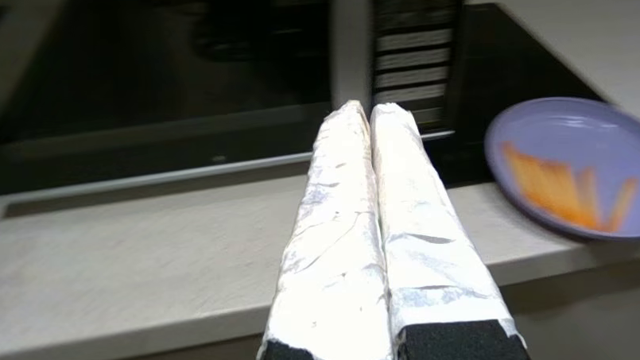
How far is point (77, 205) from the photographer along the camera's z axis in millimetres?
534

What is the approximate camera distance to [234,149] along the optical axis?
0.52 metres

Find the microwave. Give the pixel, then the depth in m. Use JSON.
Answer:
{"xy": [141, 36], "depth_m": 0.425}

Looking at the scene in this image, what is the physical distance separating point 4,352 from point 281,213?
25.7 centimetres

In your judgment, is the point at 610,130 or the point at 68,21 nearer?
the point at 68,21

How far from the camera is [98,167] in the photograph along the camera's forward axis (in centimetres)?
50.1

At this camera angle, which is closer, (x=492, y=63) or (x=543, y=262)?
(x=543, y=262)

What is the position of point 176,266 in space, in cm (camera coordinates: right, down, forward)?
(-13.0, 7.7, 47.3)

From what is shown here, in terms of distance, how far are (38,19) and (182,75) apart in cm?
11.9

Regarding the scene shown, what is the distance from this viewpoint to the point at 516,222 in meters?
0.49

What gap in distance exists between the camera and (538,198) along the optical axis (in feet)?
1.64

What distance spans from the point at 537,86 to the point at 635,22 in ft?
0.89

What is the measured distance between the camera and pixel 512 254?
0.47 m

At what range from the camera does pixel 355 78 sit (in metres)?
0.47

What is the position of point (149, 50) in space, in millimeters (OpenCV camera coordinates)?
(-145, -110, 434)

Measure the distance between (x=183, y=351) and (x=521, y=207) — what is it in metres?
0.34

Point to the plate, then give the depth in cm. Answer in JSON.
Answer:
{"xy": [589, 168], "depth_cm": 53.1}

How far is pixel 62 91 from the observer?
1.466 ft
